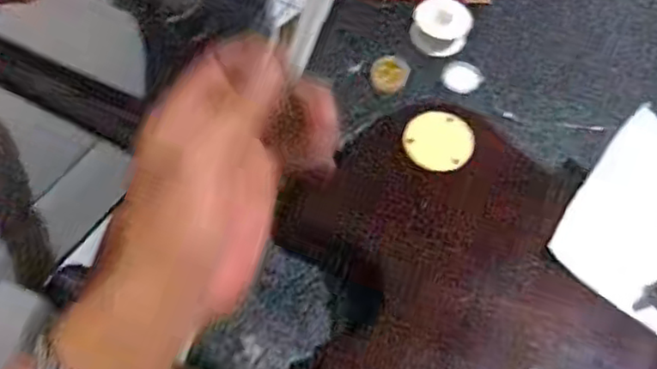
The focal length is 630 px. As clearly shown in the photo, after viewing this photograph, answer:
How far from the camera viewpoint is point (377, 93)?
585 millimetres

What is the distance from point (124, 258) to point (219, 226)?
0.147 feet

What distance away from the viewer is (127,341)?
30.0cm

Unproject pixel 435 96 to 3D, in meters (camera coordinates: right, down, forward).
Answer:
(0.102, -0.085, 0.592)

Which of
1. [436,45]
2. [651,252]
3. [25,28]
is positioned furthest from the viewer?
[25,28]

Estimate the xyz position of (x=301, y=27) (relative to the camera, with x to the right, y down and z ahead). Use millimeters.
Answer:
(-27, -160, 621)

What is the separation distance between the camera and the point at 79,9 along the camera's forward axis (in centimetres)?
83.2

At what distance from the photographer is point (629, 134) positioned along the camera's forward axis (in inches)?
18.95

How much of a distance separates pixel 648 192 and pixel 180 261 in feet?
1.14

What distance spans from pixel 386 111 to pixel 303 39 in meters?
0.12

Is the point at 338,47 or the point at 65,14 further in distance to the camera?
the point at 65,14

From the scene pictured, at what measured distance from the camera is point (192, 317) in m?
0.31

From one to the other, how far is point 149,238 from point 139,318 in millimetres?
36

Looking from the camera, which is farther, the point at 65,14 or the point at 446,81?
the point at 65,14

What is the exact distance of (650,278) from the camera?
44.3 centimetres

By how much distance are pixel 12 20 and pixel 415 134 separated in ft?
1.94

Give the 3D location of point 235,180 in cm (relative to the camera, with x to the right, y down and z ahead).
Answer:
(-4.4, -0.3, 30.4)

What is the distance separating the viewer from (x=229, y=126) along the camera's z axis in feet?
0.97

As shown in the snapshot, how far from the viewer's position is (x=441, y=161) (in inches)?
19.16

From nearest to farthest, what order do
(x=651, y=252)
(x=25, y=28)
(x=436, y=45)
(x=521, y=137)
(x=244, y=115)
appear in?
(x=244, y=115)
(x=651, y=252)
(x=521, y=137)
(x=436, y=45)
(x=25, y=28)

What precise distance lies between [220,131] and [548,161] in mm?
343

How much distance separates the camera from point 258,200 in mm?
317
